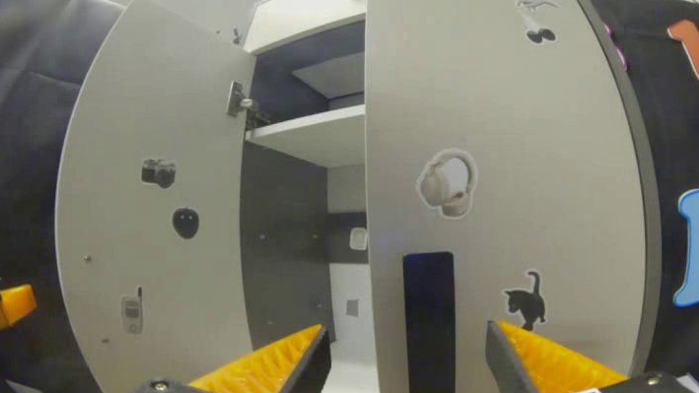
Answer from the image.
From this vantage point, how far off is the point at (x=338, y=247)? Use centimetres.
Maybe 66.4 cm.

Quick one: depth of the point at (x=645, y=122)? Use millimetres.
The depth is 452 mm.

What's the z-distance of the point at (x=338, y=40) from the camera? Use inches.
About 17.4 in from the camera.

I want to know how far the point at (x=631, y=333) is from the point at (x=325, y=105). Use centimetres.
Looks like 70.9 cm.

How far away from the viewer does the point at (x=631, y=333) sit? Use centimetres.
I'd estimate 19.3 cm.

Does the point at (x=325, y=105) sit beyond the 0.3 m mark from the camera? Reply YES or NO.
YES

